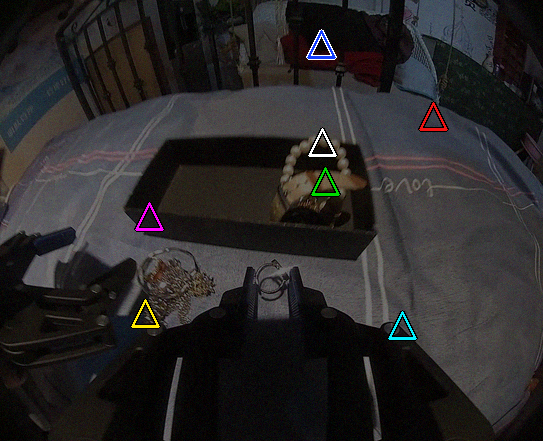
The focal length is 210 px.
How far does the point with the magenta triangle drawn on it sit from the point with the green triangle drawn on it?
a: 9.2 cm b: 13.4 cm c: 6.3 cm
b
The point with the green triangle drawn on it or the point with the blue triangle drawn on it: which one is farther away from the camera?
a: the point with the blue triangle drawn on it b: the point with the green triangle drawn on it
a
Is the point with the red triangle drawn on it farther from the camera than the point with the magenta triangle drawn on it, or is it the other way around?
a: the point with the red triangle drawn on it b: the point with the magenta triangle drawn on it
a
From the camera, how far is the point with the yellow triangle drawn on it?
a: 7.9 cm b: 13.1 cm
b
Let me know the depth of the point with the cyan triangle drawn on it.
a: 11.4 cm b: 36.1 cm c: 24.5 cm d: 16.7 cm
a
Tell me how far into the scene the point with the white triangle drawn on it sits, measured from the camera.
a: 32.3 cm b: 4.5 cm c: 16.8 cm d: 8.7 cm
c
